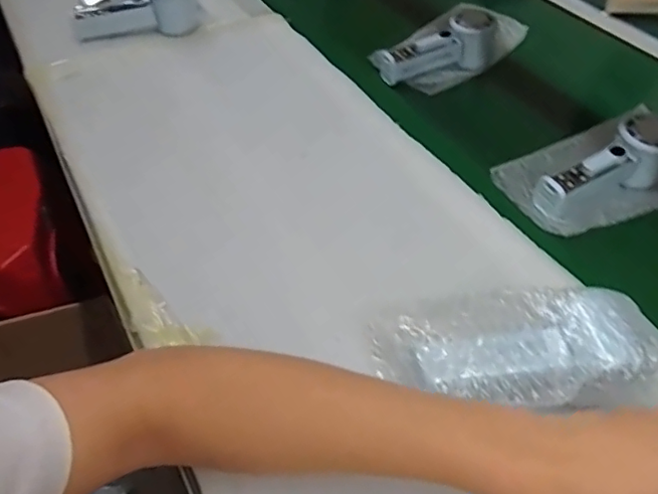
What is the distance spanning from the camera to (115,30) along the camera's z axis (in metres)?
0.700

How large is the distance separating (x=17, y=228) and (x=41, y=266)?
0.066m

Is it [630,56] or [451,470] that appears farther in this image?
[630,56]

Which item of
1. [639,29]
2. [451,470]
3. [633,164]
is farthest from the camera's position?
[639,29]

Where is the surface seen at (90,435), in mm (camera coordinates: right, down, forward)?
(-124, 97, 307)

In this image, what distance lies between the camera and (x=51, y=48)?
692 mm

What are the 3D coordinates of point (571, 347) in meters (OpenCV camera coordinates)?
(0.160, 0.065, 0.386)

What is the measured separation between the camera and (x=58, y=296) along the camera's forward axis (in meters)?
0.848

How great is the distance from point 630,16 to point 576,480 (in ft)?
2.521

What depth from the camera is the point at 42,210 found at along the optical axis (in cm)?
87.0

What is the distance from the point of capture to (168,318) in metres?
0.447

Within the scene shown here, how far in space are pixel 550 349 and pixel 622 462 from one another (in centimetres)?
11.0

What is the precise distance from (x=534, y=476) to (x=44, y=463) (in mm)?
238

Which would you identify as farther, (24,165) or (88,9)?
(24,165)

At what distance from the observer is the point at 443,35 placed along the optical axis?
0.678 metres

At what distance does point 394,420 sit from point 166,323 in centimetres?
20.9

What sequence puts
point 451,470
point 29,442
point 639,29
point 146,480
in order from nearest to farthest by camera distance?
point 29,442
point 451,470
point 639,29
point 146,480

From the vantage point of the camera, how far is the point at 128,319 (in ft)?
1.459

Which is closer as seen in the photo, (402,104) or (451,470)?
(451,470)

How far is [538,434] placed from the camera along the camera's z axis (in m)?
0.304

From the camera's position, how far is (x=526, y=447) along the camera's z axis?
30.2 centimetres

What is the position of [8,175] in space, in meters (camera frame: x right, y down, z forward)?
(-0.503, -0.113, 0.885)

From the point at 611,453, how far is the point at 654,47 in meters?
0.728
